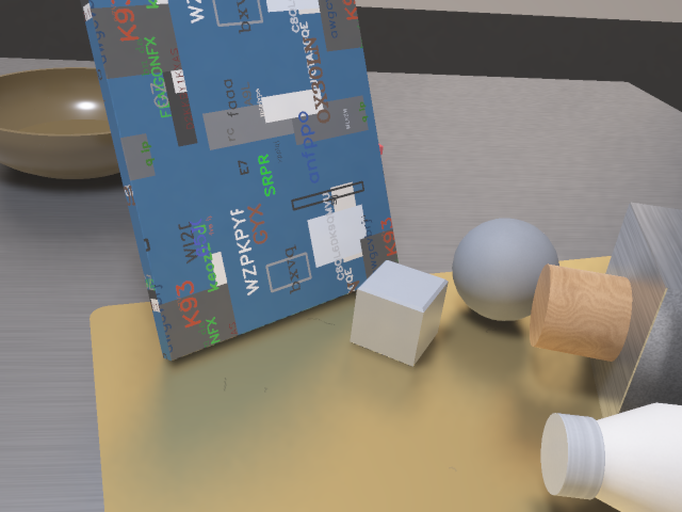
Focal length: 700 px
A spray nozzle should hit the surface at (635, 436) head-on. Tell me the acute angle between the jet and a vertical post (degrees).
27°
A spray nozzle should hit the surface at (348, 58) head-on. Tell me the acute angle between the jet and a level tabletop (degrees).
24°
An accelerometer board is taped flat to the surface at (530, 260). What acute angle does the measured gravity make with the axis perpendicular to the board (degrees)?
50°
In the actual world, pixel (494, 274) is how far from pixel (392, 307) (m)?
0.059 m
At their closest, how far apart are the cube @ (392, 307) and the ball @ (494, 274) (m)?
0.017 m
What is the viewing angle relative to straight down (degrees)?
61°
